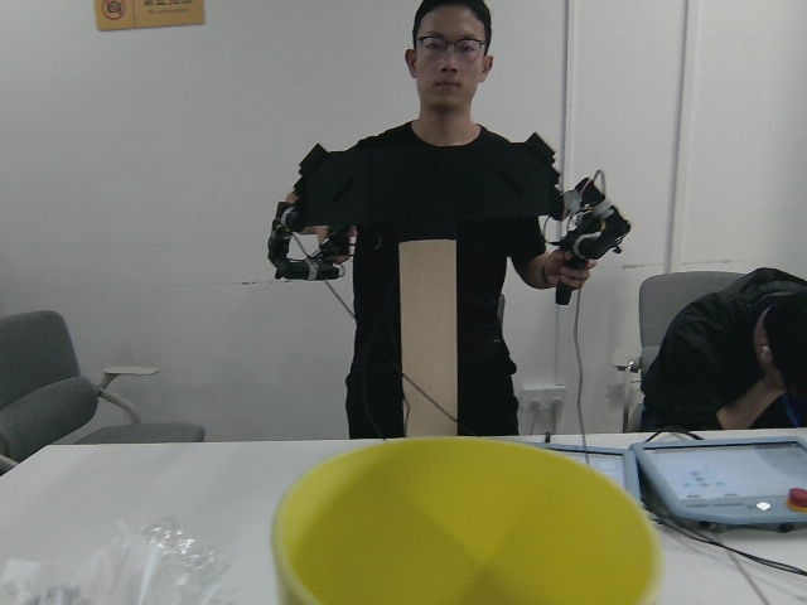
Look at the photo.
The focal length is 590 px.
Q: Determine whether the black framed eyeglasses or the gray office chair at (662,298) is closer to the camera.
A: black framed eyeglasses
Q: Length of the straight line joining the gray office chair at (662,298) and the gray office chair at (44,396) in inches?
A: 82.9
